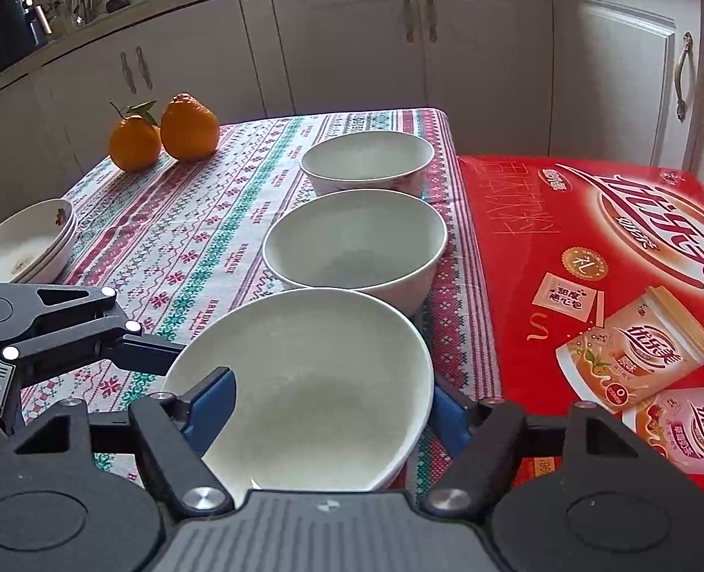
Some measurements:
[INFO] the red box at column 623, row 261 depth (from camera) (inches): 11.5
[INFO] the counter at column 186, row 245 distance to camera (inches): 14.3
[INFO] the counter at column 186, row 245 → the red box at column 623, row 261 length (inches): 15.1
